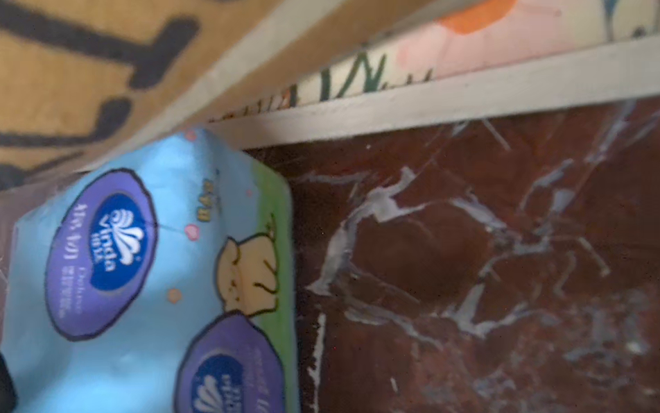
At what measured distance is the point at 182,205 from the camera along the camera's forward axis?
11.3 cm

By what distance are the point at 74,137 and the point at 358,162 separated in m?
0.10

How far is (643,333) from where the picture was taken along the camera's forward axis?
0.11 m

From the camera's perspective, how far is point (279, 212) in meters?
0.14

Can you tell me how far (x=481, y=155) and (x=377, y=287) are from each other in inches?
1.57

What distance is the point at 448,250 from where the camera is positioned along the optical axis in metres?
0.13

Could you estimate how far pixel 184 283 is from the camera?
0.11 m

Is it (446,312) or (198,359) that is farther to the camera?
(446,312)

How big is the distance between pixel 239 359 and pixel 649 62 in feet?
0.34

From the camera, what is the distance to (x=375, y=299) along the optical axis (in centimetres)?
13.6

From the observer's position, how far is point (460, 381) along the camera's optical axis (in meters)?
0.12

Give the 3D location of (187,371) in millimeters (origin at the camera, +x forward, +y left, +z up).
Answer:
(100, 32, -35)

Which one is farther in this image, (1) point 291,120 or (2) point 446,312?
(1) point 291,120

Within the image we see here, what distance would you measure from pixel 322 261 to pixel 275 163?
40 mm

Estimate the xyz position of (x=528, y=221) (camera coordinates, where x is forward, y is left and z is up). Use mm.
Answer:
(124, -43, -5)

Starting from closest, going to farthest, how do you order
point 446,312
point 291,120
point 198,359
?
point 198,359 < point 446,312 < point 291,120

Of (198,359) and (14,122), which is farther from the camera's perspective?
(198,359)

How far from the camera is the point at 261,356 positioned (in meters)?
0.12

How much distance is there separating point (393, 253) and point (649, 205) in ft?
0.17

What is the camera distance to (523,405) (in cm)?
11.2

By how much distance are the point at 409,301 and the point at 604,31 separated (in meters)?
0.07

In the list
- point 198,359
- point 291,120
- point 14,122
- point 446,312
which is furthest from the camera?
point 291,120

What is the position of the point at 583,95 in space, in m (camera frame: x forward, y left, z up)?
(0.123, -0.051, 0.021)
